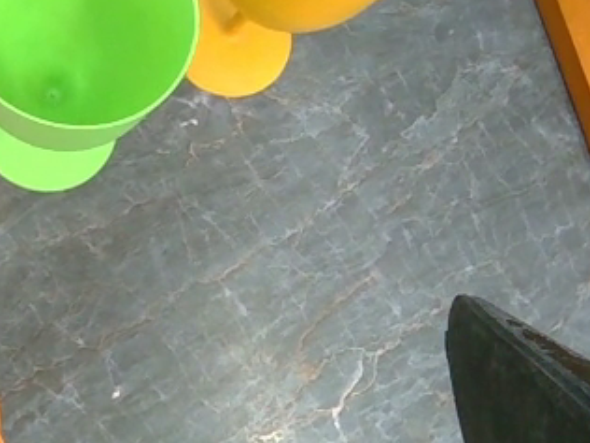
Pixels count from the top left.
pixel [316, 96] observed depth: 47 cm
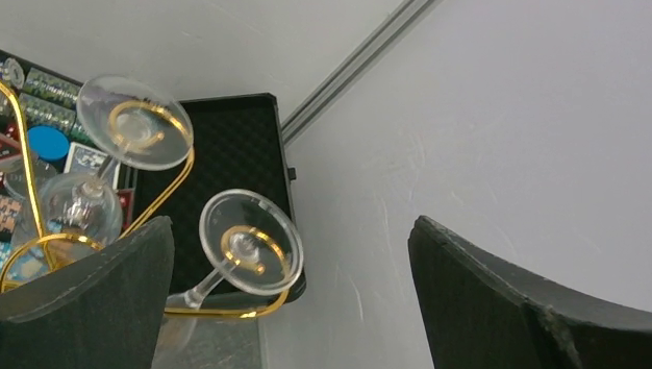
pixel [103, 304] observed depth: 9 cm
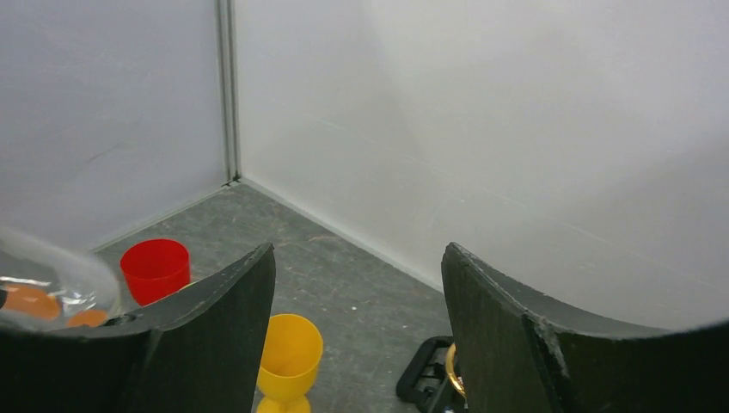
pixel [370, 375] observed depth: 59 cm
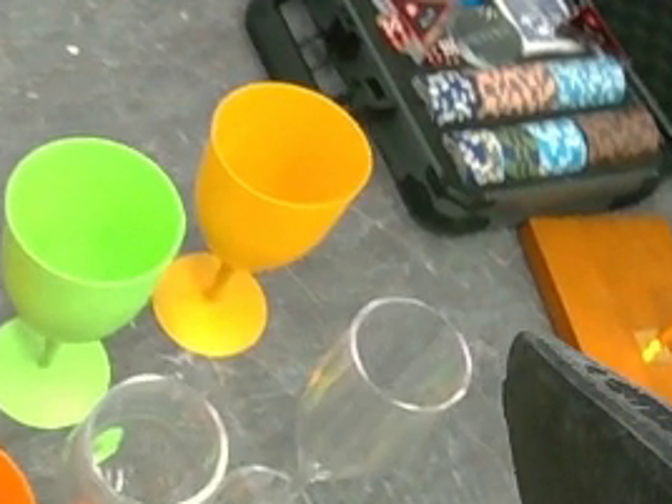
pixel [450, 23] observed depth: 83 cm
